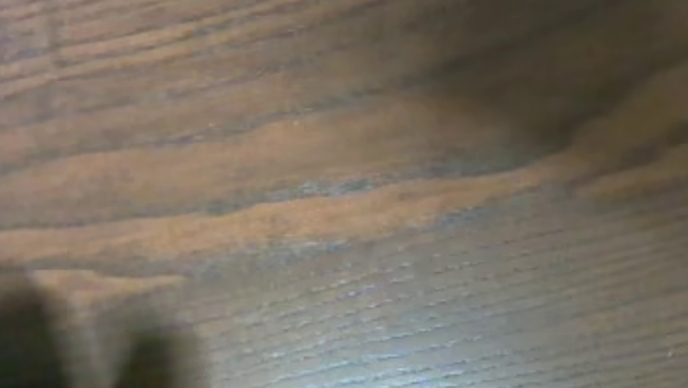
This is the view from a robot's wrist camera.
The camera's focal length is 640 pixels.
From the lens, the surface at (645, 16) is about 0.20 meters away.
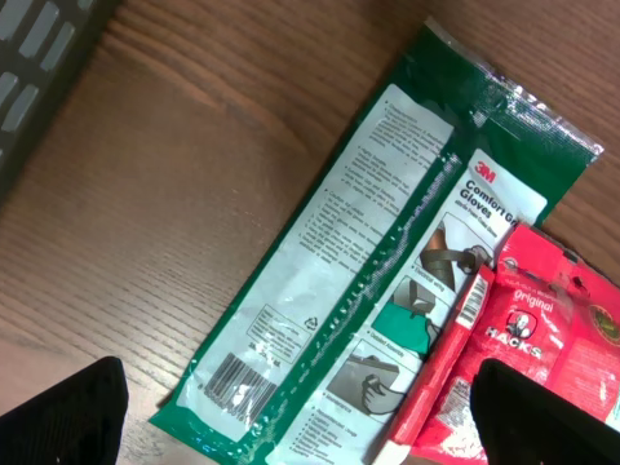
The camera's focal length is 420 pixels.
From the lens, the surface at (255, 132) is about 0.27 meters away.
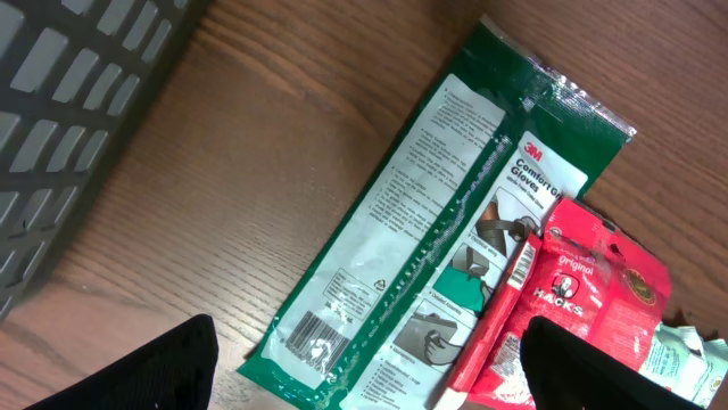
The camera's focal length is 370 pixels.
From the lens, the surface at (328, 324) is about 0.26 meters away.
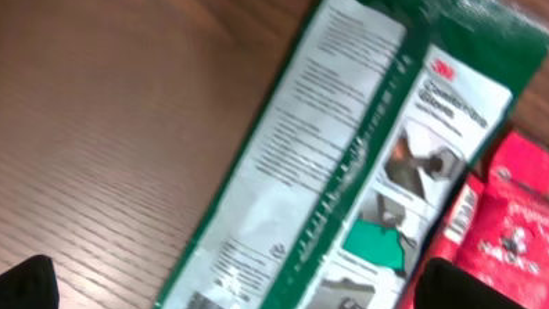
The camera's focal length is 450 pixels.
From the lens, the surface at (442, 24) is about 0.27 meters away.
